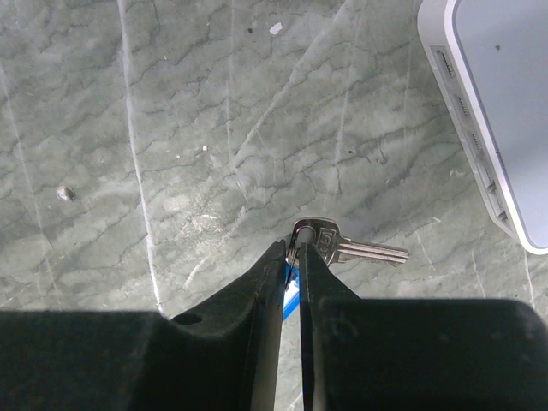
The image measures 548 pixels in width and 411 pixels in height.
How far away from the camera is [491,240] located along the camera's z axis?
15.6cm

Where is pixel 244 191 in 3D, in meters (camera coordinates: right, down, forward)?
(-0.011, -0.005, 0.146)

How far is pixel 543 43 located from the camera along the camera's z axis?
10.2 centimetres

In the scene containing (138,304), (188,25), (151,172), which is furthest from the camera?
(138,304)

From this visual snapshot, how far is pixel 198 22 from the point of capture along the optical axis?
122 mm

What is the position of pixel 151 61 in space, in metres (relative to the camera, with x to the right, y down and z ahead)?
(-0.040, -0.048, 0.127)

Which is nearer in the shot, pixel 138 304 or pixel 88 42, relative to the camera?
pixel 88 42

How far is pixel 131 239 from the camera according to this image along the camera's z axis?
0.155m

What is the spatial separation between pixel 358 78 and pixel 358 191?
0.043m

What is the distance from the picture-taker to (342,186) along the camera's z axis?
14.6 centimetres

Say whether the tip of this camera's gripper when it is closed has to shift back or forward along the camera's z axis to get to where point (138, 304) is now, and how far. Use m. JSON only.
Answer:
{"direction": "forward", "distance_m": 0.019}

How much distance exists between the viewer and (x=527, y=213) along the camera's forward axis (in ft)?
0.413

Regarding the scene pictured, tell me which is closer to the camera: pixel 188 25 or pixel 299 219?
pixel 188 25

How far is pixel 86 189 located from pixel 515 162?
155 mm

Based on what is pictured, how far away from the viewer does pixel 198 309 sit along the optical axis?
8.3 cm

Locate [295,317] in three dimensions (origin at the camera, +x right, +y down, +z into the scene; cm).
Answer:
(1.1, 5.2, 17.4)

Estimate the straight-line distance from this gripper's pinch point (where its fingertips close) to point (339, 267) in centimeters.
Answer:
2.6

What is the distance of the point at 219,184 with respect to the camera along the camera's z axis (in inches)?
5.72

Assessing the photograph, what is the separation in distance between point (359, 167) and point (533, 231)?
6.9 centimetres

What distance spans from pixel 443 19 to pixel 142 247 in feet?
0.444

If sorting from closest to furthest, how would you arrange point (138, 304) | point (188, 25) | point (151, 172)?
point (188, 25) < point (151, 172) < point (138, 304)

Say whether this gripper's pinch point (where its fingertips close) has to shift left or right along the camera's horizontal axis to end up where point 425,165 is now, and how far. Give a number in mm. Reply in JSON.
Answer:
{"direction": "right", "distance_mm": 52}

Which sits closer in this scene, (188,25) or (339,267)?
(188,25)

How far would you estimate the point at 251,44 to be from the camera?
125 mm

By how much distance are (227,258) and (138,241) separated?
0.036 m

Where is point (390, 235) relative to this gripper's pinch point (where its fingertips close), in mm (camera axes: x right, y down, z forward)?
(42, -5, 6)

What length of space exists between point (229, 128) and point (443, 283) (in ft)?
0.387
